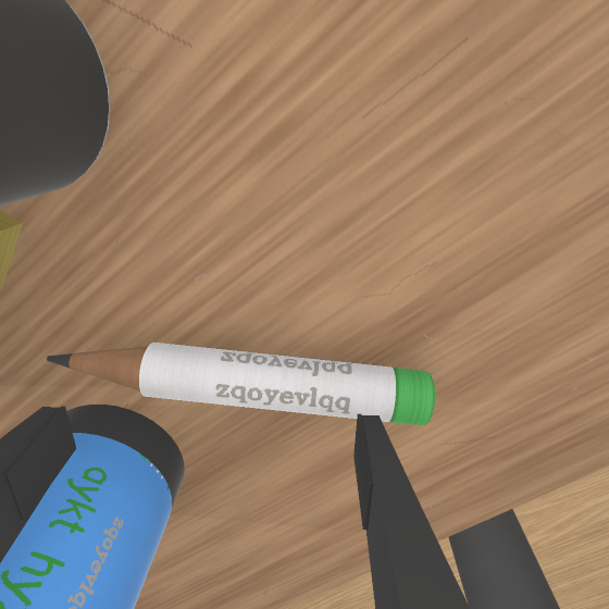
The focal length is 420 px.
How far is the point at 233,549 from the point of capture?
0.181 m

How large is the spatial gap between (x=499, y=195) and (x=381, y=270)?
0.038 metres

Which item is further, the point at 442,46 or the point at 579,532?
the point at 579,532

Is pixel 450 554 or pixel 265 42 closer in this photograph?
pixel 265 42

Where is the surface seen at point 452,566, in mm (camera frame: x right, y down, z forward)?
(552, 973, 1546)

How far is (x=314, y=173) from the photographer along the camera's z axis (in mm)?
114

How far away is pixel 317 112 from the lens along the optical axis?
0.353 ft

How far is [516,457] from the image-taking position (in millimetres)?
152

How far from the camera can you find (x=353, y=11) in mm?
98

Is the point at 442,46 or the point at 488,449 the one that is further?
the point at 488,449

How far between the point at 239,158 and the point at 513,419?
125 millimetres

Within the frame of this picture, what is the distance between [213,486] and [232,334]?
7.0cm

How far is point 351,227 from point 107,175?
0.231 feet

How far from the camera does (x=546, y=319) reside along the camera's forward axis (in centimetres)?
12.9

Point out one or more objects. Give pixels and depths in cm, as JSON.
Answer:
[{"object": "marker", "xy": [263, 381], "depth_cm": 12.4}]

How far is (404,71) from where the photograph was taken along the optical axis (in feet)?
0.337

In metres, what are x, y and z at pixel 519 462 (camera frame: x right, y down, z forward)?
(0.079, 0.058, 0.153)

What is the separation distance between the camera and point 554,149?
10.9 centimetres
